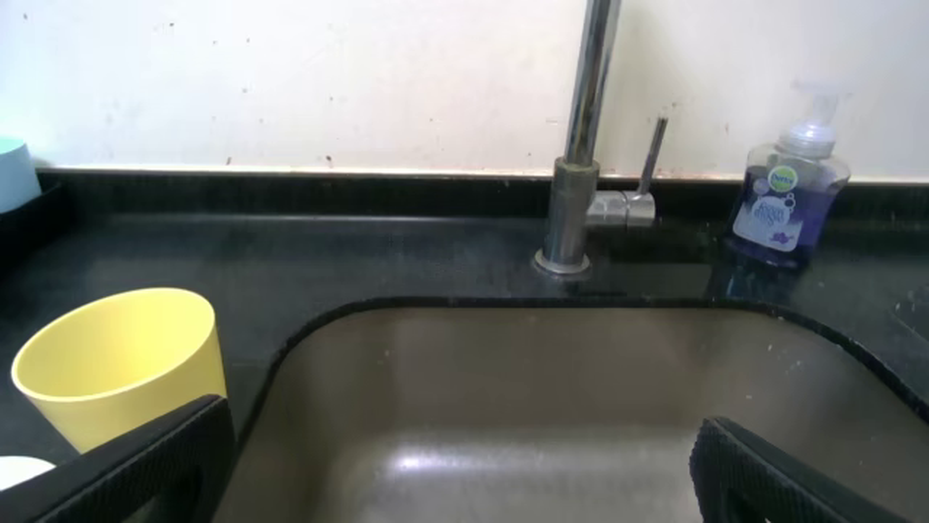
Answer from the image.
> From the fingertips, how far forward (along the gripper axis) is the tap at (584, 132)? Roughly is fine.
The tap at (584, 132) is 0.31 m ahead.
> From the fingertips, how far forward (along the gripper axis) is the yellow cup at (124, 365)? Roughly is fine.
The yellow cup at (124, 365) is 0.11 m ahead.
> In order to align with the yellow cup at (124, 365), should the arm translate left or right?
It's left for the yellow cup at (124, 365).
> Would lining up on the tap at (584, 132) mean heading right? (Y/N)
Y
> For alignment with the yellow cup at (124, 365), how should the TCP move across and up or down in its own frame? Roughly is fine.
Move 0.17 m to the left and 0.08 m down.
